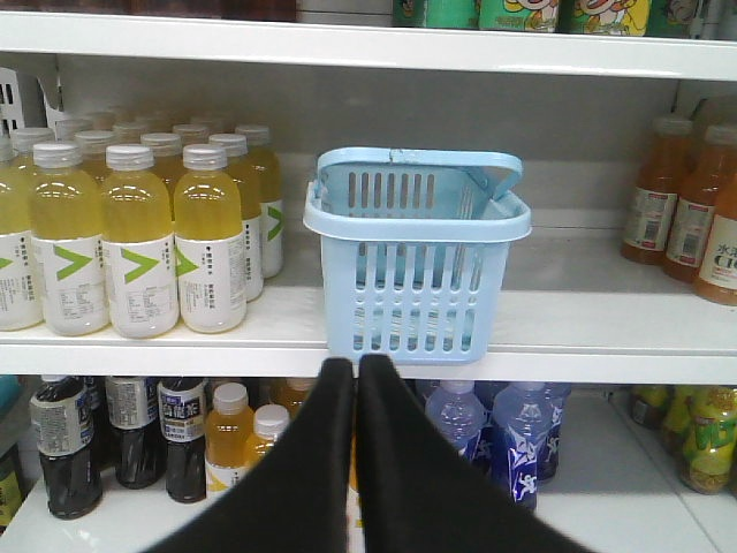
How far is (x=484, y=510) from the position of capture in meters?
0.066

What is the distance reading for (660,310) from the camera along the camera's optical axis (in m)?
0.666

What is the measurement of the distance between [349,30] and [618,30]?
23.9cm

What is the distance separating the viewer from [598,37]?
463mm

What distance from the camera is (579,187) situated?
871 mm

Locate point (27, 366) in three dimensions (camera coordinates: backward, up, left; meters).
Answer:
(-0.552, -0.109, 0.316)

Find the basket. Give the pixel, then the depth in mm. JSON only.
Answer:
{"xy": [403, 300], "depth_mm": 499}

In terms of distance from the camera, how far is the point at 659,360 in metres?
0.576

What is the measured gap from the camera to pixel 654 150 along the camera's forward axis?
781 millimetres

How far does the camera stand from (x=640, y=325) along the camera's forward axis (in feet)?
2.070

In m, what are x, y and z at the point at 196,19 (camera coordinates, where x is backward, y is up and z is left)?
(-0.499, 0.205, 0.138)

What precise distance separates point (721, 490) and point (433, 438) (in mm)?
930

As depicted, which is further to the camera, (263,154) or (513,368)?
(263,154)

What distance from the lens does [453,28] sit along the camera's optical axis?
1.757 feet

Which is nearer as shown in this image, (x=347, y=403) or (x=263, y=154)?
(x=347, y=403)

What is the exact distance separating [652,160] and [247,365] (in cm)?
60.6

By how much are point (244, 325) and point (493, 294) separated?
0.843 ft

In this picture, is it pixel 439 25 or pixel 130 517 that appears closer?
pixel 439 25
